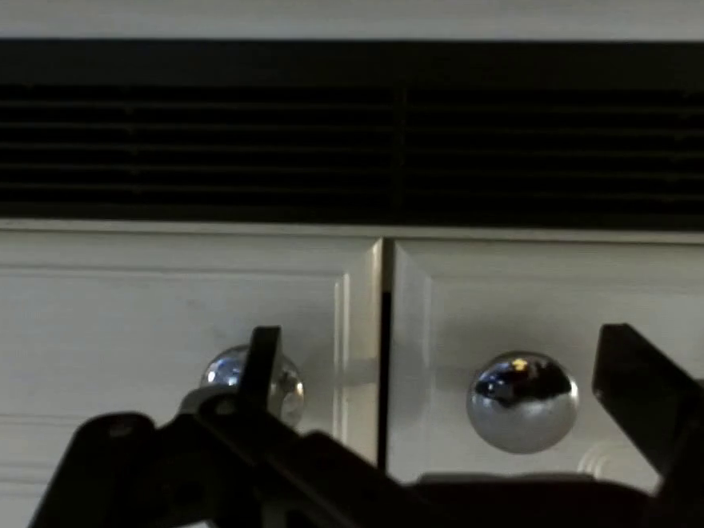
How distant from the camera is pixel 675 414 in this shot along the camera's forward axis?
12.7cm

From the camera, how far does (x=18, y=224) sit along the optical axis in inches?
7.09

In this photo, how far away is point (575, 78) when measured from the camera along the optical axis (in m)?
0.159

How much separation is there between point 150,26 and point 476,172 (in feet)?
0.321

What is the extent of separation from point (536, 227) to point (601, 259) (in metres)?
0.029

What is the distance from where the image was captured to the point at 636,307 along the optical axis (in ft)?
0.616

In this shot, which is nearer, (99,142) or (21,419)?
(99,142)

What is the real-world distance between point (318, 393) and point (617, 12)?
139 mm

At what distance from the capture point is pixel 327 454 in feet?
0.301

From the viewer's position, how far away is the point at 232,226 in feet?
0.584

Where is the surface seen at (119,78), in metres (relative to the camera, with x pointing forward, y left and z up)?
(0.161, 0.064, 0.051)

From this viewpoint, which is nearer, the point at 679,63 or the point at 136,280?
the point at 679,63

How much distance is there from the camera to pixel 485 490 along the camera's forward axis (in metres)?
0.093

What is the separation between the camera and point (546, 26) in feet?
0.514

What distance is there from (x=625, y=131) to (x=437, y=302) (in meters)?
0.073

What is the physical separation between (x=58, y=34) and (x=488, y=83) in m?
0.118

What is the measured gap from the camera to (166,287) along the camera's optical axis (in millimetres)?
187

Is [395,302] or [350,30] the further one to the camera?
[395,302]

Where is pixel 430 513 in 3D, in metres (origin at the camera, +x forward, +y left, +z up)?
(0.077, -0.010, -0.033)

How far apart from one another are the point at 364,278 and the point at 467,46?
0.074m

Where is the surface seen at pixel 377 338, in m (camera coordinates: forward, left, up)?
(0.193, -0.008, -0.025)
